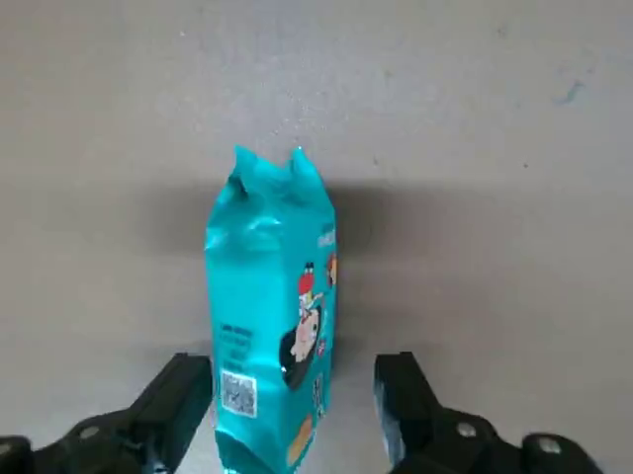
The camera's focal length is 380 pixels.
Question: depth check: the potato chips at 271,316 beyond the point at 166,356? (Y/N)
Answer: N

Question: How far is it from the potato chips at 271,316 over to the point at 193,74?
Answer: 103 mm

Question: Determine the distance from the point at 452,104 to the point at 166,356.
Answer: 170 mm

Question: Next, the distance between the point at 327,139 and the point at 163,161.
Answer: 70 mm

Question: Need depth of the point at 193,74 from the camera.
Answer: 154 mm

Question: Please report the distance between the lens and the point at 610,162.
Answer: 158 mm

